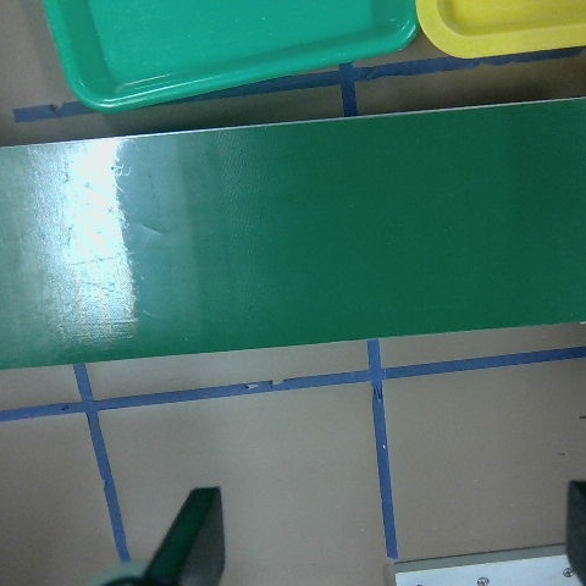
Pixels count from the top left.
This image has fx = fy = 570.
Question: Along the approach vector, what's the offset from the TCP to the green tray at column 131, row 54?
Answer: around 27.3 centimeters

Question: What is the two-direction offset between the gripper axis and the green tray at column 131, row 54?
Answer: left 17.0 centimeters; up 20.1 centimeters

